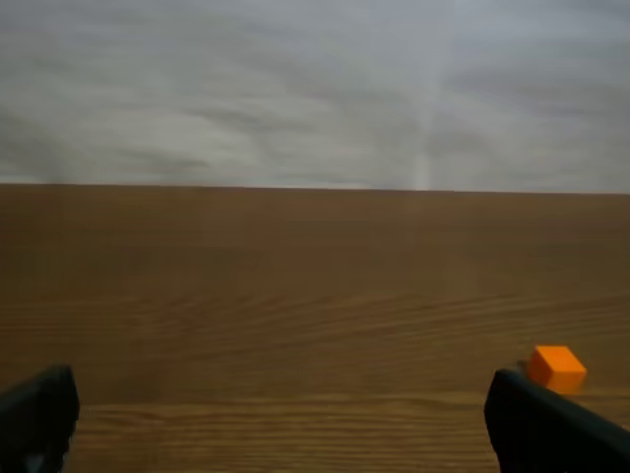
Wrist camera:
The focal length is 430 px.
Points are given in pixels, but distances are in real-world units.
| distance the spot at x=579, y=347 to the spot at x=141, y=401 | 37cm |
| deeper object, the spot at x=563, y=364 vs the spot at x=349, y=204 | the spot at x=349, y=204 |
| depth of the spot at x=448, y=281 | 46cm |
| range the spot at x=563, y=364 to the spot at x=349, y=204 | 34cm |
